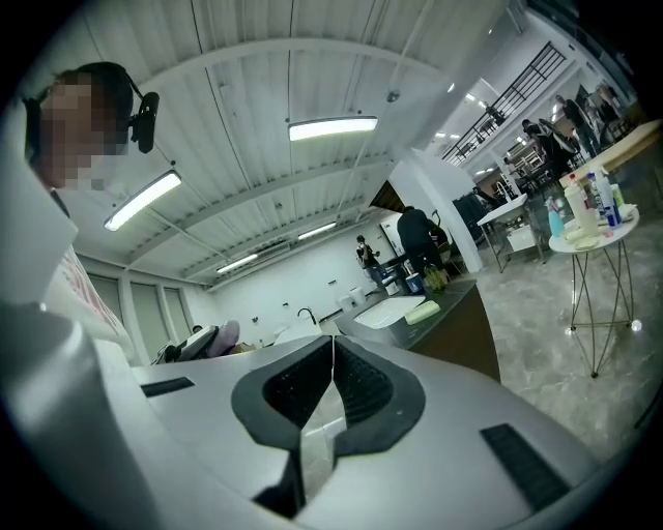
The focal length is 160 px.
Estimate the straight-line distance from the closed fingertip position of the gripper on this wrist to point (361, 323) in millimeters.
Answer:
752

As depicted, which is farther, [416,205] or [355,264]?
[355,264]

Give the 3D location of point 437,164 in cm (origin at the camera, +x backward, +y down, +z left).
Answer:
(-338.9, -253.1, -282.1)

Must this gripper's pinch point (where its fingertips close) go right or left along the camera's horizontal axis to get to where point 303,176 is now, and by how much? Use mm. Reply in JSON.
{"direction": "left", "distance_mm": 491}

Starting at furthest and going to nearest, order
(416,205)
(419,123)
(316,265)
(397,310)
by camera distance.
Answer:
(316,265) → (416,205) → (419,123) → (397,310)

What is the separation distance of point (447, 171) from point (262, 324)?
22.633 feet

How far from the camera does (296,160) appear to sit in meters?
2.126

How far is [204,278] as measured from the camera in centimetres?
384.0

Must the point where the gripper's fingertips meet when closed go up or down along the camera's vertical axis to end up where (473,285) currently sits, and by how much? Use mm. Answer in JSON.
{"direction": "down", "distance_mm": 53}

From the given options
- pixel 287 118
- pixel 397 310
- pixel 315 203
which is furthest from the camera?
pixel 315 203

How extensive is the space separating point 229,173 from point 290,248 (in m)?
2.998

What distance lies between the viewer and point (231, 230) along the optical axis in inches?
113.22

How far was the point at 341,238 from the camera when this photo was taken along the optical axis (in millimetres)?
4901

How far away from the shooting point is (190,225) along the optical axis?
1.903m

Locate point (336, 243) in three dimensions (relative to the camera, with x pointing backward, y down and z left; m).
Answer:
(-4.867, -0.437, -0.093)

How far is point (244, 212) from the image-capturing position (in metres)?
2.640

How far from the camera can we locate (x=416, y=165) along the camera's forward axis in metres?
2.363

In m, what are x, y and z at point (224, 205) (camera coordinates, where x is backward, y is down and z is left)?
(-2.061, -0.805, 1.677)

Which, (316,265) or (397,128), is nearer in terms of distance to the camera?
(397,128)

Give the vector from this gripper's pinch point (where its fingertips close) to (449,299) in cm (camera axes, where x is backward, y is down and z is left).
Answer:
(-38.3, 10.2, -43.4)

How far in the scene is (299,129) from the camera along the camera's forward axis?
4.435 ft

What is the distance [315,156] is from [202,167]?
1.608 meters

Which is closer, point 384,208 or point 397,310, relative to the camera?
point 397,310

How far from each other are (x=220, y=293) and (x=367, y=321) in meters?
5.051

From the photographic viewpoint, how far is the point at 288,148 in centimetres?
183.5

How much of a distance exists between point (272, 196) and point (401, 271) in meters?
2.616

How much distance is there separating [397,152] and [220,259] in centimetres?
467.8
